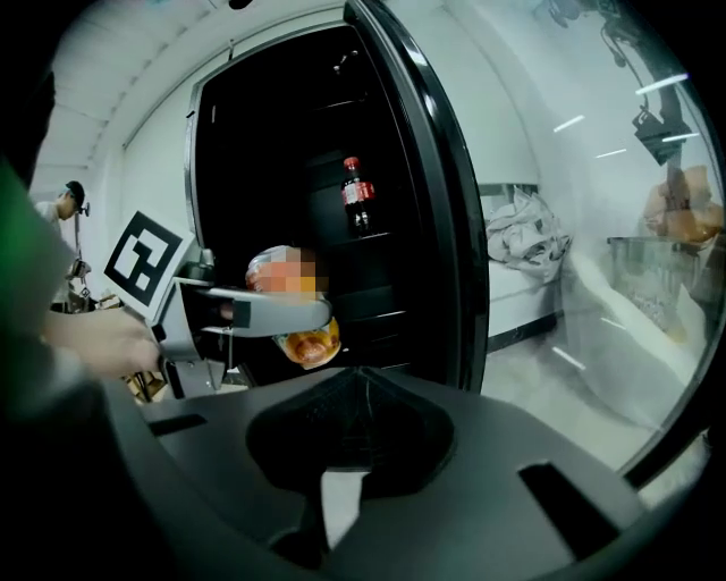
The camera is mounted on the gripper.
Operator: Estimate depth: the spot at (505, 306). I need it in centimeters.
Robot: It's 62.1cm away.
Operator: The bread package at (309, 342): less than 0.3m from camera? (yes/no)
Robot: Yes
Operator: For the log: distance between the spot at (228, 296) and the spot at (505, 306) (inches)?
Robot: It comes to 34.8in.
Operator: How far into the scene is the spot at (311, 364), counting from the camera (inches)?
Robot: Approximately 6.2in.
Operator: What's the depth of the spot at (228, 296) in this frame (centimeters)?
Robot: 10.0cm.
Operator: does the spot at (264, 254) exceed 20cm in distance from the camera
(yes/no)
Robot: No
